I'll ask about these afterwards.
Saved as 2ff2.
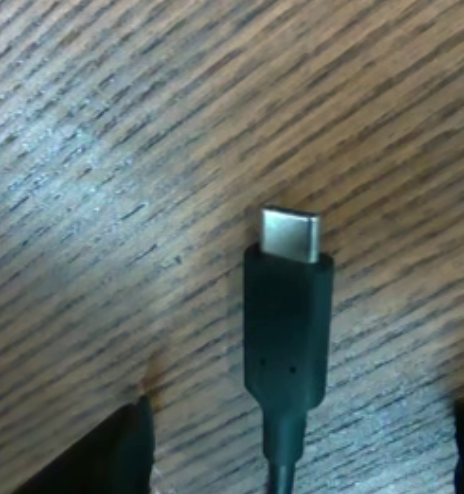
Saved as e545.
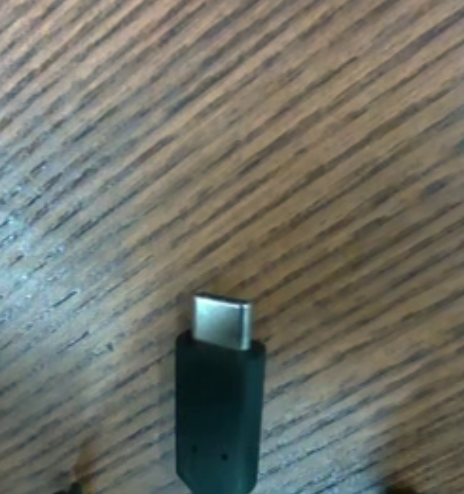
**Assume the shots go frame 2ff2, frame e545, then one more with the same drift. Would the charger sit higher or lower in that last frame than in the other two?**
lower

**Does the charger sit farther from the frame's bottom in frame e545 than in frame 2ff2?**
no

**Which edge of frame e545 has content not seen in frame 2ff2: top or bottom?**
top

